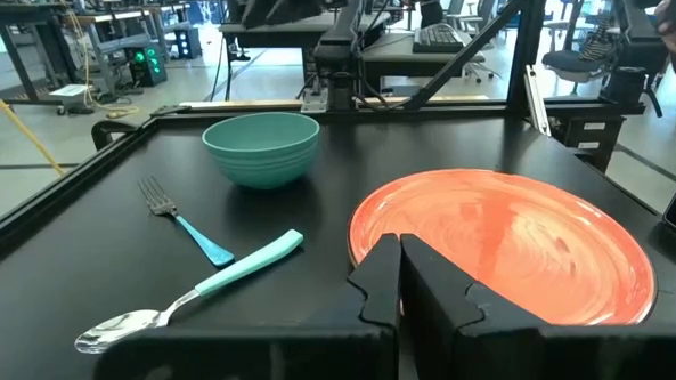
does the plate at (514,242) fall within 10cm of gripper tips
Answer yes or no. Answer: No.
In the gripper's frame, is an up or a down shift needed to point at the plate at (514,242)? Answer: Down.
